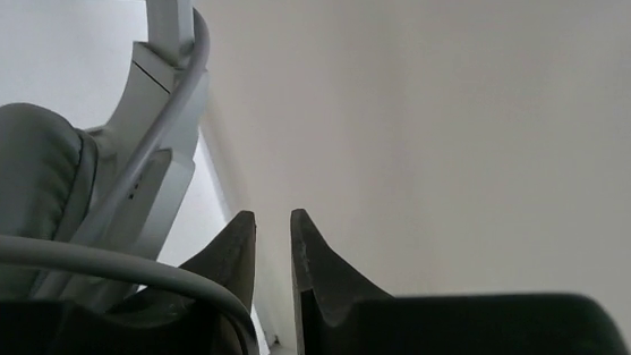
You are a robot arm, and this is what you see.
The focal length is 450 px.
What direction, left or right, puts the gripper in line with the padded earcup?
left

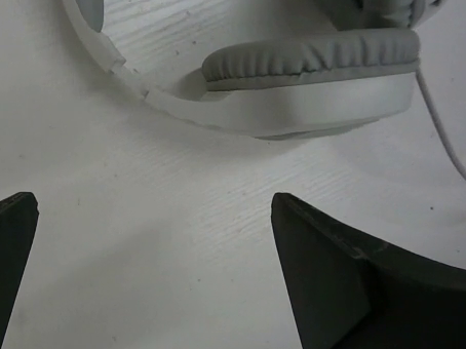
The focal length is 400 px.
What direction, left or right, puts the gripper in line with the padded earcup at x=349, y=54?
right

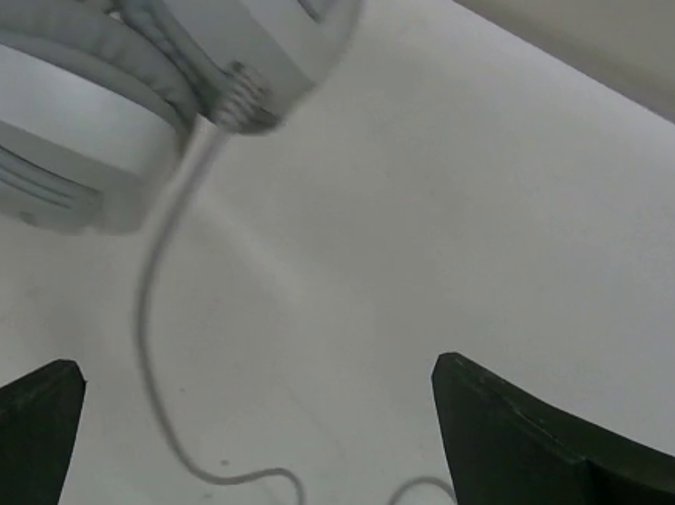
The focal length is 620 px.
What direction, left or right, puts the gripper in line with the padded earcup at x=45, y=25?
left

